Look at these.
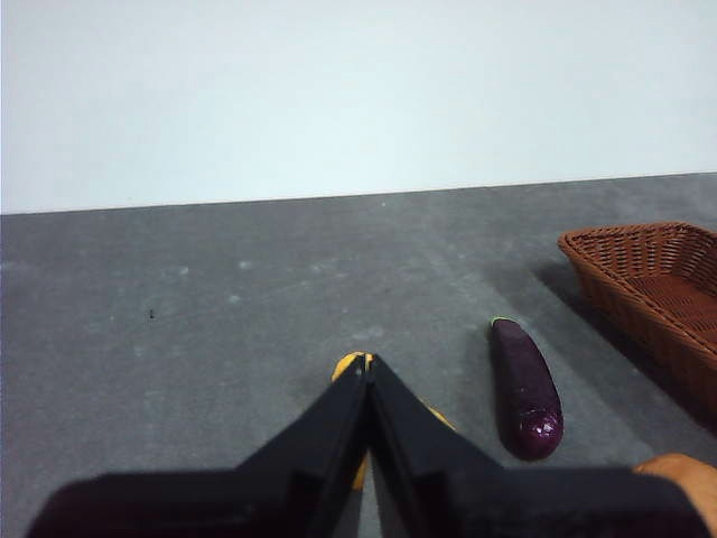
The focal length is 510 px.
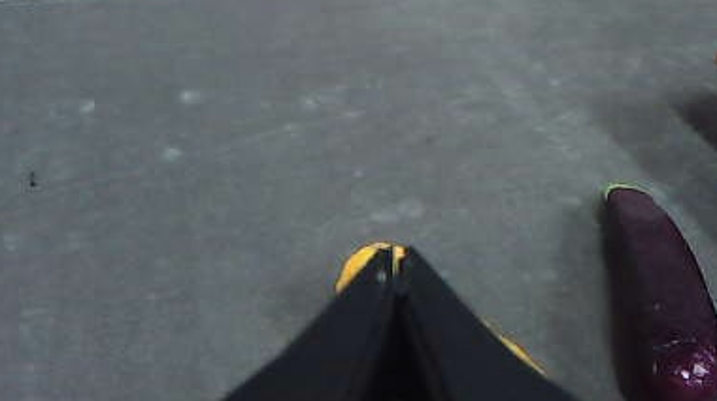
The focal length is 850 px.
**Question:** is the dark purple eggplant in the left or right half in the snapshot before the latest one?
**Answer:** right

